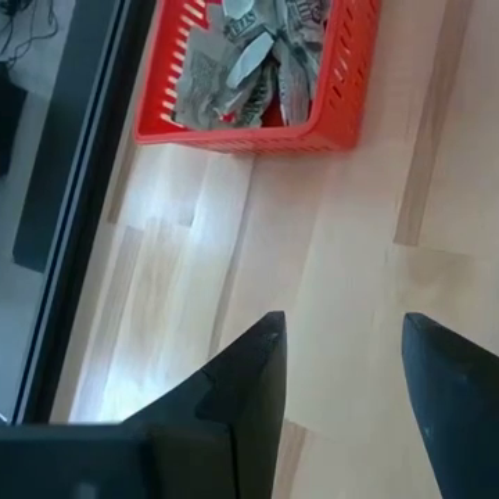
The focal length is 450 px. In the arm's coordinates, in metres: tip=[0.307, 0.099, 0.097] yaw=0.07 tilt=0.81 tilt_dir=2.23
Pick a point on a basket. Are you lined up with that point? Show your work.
Basket: pixel (272, 72)
Going straight down, the gripper lands at: (443, 356)
Gap right in the picture ≈ -0.071 m
Gap up in the picture ≈ 0.151 m
Picture right, in the arm's axes = (cos(yaw), sin(yaw)) = (cos(0.07), sin(0.07)) = (0.998, 0.070)
Picture up, in the arm's axes = (-sin(yaw), cos(yaw)) = (-0.070, 0.998)
Move = gap right × picture right + gap up × picture up = -0.071 × (0.998, 0.070) + 0.151 × (-0.070, 0.998) = (-0.081, 0.146) m
Target = tip + move = (0.307, 0.099) + (-0.081, 0.146) = (0.226, 0.245) m
Length of the move = √((-0.081)² + 0.146²) = 0.167 m
Lined up (within 0.02 m)? 0.167 ≥ 0.02, so no
